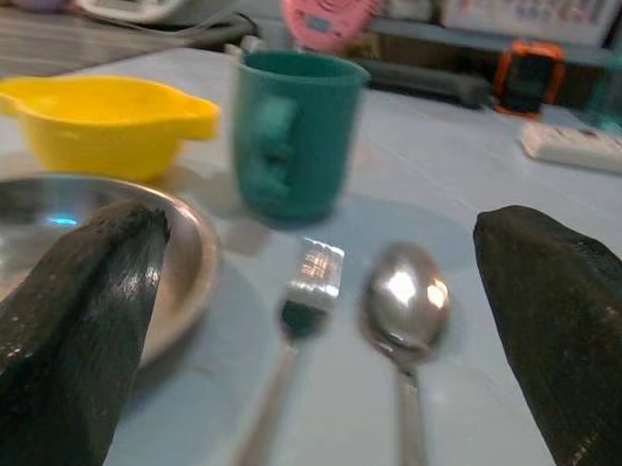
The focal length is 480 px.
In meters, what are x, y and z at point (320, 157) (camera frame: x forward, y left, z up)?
(0.268, -0.005, 0.043)

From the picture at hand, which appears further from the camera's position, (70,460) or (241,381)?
(241,381)

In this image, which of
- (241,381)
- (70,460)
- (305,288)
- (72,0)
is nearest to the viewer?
(70,460)

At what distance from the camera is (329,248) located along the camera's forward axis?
11.00 inches

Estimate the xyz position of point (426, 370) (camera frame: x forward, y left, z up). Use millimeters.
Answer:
(209, -50, -59)

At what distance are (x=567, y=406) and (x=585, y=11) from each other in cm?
72.6

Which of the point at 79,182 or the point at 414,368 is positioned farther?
the point at 79,182

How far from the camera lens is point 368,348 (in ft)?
0.706

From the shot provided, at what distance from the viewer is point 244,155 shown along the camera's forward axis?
26.9 cm

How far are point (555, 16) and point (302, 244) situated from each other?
0.582 metres

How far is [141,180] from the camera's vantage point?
29.9cm

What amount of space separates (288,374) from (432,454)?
6.1 cm

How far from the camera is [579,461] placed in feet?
0.230

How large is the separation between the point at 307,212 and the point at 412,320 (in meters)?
0.104

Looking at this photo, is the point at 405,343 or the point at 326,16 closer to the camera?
the point at 405,343

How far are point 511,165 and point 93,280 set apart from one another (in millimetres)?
450

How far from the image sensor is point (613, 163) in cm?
46.2

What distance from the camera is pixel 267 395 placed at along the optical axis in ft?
0.612

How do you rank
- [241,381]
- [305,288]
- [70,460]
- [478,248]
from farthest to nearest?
[305,288] > [241,381] > [478,248] > [70,460]

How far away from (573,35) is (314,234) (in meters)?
0.575

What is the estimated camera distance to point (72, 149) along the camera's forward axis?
10.36 inches

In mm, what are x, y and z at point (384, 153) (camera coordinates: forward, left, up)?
(439, -68, 73)

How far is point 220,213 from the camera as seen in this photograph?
0.982 ft
